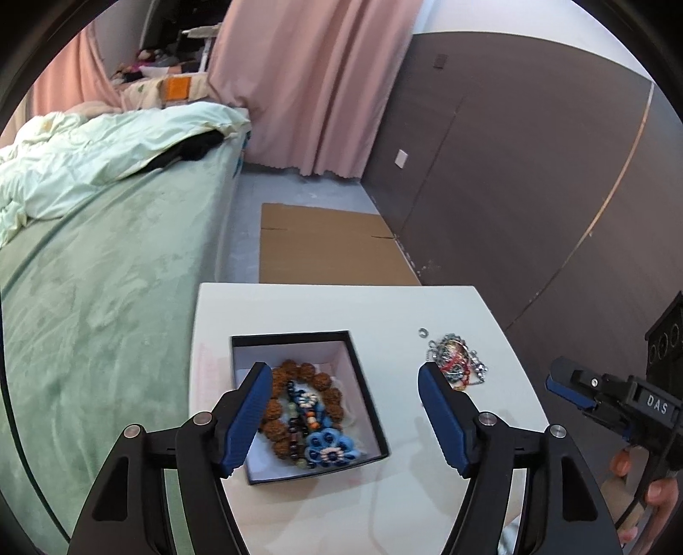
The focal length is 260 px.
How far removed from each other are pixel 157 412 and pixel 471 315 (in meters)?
0.44

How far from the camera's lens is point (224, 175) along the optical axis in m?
0.55

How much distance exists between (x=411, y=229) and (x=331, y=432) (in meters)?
1.18

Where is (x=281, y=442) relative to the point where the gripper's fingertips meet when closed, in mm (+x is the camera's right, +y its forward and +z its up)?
(-49, 51, -80)

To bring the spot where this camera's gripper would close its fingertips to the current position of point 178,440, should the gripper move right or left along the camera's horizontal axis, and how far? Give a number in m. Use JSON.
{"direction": "left", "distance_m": 0.049}

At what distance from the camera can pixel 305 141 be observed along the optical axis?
1.37 metres

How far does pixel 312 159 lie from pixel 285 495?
1648mm

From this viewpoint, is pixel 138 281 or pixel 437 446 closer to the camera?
pixel 437 446

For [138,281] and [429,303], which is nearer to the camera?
[138,281]

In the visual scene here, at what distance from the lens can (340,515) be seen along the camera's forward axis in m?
0.17

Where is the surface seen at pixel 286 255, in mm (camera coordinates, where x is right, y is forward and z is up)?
(-236, 1058, 173)

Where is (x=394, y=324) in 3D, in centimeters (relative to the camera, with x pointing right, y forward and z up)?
(6.6, 33.8, -3.6)

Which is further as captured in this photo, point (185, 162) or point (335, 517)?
point (185, 162)

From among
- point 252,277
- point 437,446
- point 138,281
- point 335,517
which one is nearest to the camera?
point 335,517

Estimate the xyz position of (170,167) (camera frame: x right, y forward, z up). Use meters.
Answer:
(-0.427, 0.487, 0.321)

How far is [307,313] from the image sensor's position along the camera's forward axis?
0.31 meters

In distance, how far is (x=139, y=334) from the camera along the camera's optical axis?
0.22 meters

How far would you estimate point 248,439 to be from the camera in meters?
0.08

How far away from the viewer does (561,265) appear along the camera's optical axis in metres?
0.54

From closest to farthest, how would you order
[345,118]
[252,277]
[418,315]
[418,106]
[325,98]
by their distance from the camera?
[418,315] → [252,277] → [418,106] → [325,98] → [345,118]

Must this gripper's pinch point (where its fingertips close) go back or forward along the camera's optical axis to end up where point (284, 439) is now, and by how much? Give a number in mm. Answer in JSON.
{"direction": "forward", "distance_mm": 52}

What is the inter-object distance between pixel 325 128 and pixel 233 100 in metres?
0.58

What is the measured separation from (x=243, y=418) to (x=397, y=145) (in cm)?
154.3

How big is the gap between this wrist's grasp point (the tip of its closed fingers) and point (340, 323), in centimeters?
18.5

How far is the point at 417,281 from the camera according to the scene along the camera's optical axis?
3.823 feet

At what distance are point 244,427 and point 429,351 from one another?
0.936ft

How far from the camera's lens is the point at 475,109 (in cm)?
74.7
